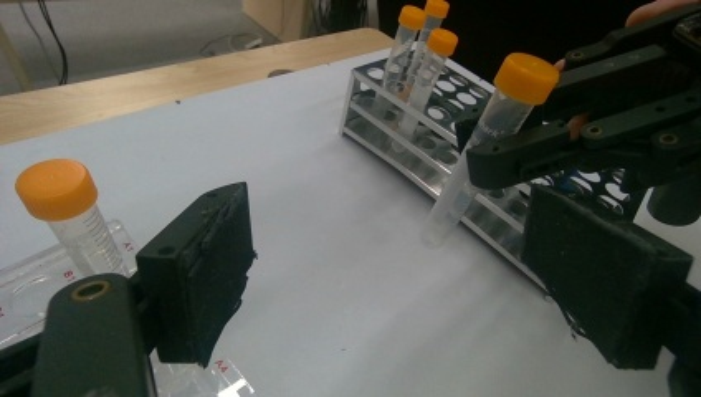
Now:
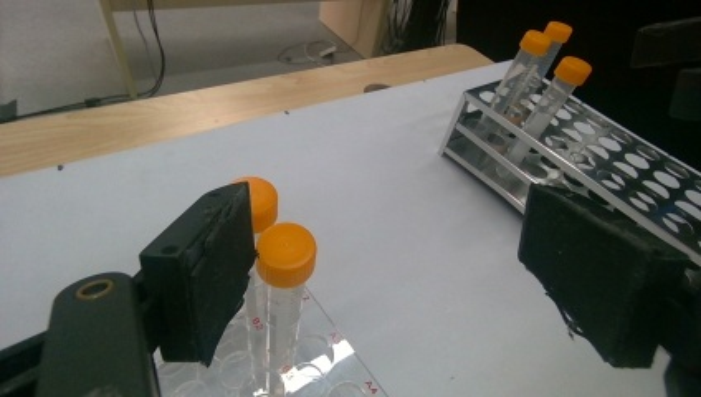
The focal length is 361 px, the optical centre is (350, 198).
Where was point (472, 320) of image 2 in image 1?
[366, 292]
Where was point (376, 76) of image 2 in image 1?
[281, 62]
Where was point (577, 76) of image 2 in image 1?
[446, 47]
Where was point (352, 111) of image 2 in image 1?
[251, 97]
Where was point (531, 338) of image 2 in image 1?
[424, 302]
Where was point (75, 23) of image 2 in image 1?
out of view
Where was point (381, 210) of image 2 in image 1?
[277, 194]
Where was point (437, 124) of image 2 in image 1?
[339, 106]
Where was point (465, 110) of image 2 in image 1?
[357, 88]
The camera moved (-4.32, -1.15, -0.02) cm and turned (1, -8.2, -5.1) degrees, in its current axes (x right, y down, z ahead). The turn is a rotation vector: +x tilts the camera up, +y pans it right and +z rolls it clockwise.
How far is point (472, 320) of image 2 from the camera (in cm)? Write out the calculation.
Same point in image 1: (366, 292)
Lens distortion: small
Corrected for the turn = (366, 292) rotated by (-1, 8.2, 5.1) degrees = (410, 304)
Parallax in x = 410 - 472 = -62 px
Pixels from centre = 410 - 350 = 60 px
Depth = (focal length · move right - pixels from centre · move ahead) / parallax = (361 · (-4.32) - 60 · (-0.02)) / (-62) = (-1559.52 - (-1.2)) / (-62) = -1558.32 / (-62) = 25.1 cm
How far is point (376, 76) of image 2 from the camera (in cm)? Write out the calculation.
Same point in image 1: (281, 62)
Lens distortion: small
Corrected for the turn = (281, 62) rotated by (-1, 8.2, 5.1) degrees = (345, 68)
Parallax in x = 345 - 376 = -31 px
Pixels from centre = 345 - 350 = -5 px
Depth = (focal length · move right - pixels from centre · move ahead) / parallax = (361 · (-4.32) - (-5) · (-0.02)) / (-31) = (-1559.52 - 0.1) / (-31) = -1559.62 / (-31) = 50.3 cm
